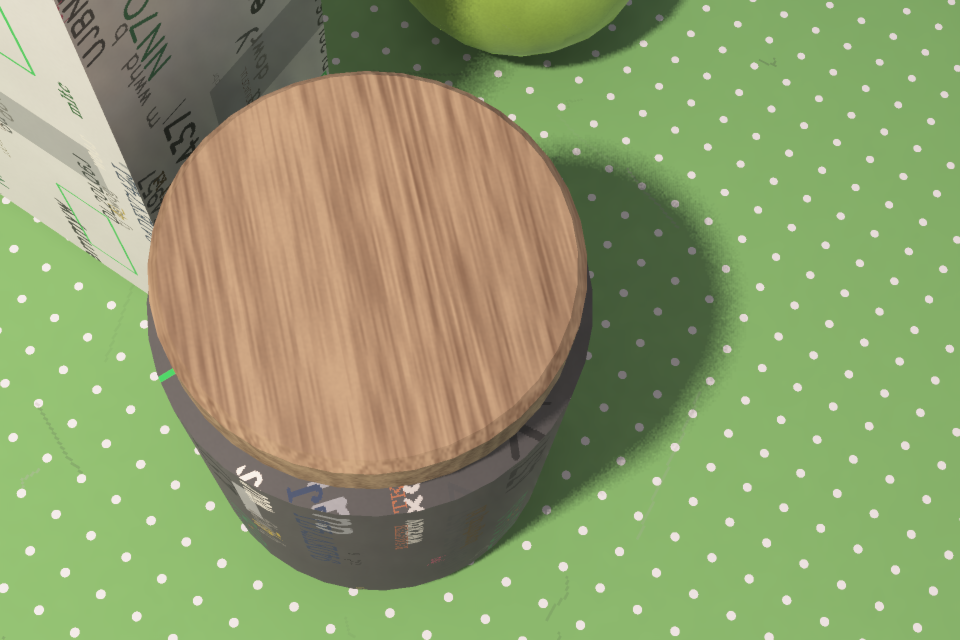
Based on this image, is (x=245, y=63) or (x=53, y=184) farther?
(x=53, y=184)

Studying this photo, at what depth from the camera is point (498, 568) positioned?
0.328 meters

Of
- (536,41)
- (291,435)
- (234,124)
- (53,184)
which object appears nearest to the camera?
(291,435)

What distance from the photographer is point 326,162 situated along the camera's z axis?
238 millimetres

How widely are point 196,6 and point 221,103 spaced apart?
0.036 meters

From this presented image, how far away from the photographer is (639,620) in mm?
325

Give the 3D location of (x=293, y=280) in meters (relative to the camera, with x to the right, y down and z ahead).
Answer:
(-0.034, -0.007, 0.230)

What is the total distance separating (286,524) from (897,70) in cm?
24.4

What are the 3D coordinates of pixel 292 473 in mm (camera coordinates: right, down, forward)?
(-34, 28, 228)

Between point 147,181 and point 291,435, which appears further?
point 147,181

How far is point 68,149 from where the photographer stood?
27.4cm

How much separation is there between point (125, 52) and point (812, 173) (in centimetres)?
21.7

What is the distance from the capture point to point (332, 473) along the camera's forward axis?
0.722 feet

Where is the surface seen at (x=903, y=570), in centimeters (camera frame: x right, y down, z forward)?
(11.2, 6.6, 33.4)

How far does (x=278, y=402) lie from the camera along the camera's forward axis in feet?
0.726

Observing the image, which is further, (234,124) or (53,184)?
(53,184)

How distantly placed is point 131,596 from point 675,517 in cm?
14.3

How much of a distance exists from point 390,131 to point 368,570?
10.7cm

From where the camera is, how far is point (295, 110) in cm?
24.2

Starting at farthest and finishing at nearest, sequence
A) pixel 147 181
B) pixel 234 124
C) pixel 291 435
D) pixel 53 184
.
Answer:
pixel 53 184 > pixel 147 181 > pixel 234 124 > pixel 291 435

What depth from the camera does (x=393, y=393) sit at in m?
0.223

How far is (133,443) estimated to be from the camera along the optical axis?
1.098ft
